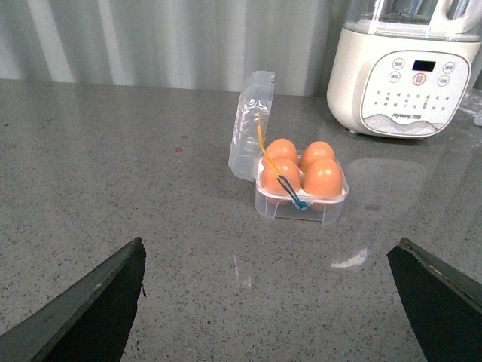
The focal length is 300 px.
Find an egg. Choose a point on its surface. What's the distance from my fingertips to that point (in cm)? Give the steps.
Where the fingertips would meet: pixel (266, 249), depth ≈ 10.2 cm
Egg: pixel (318, 150), depth ≈ 34.8 cm
Forward = object depth - fingertip depth = 34.8 - 10.2 = 24.6 cm
Right of the fingertips ≈ 8.2 cm
Down from the fingertips ≈ -6.2 cm
Distance = sqrt(forward^2 + right^2 + down^2) = sqrt(24.6^2 + 8.2^2 + (-6.2)^2) = 26.7 cm
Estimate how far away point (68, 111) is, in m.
0.576
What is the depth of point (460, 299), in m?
0.073
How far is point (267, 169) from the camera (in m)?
0.316
